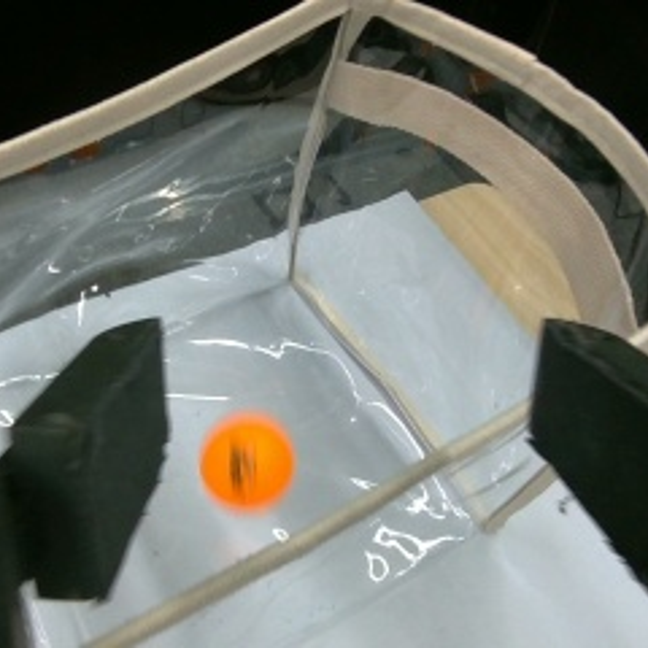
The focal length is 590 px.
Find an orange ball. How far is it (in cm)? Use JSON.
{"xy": [241, 436], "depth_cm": 33.9}
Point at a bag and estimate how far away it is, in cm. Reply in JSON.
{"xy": [352, 220], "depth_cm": 44.6}
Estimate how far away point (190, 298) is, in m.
0.39
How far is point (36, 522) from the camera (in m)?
0.07
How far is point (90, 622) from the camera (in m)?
0.28
